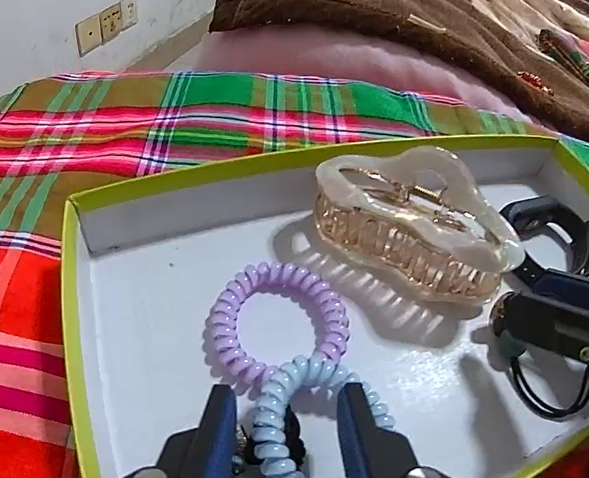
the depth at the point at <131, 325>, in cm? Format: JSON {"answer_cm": 15.7}
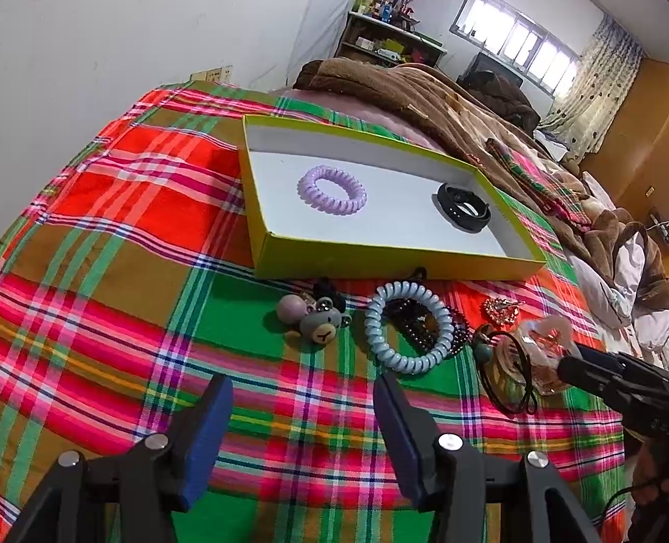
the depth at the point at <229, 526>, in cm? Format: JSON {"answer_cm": 8.8}
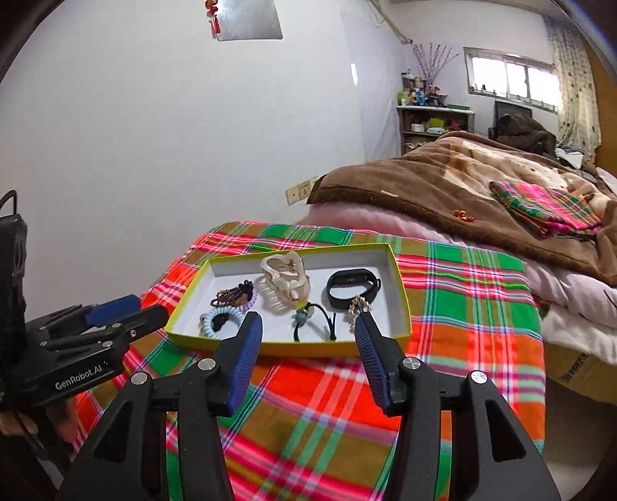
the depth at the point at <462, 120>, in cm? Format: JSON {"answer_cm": 154.5}
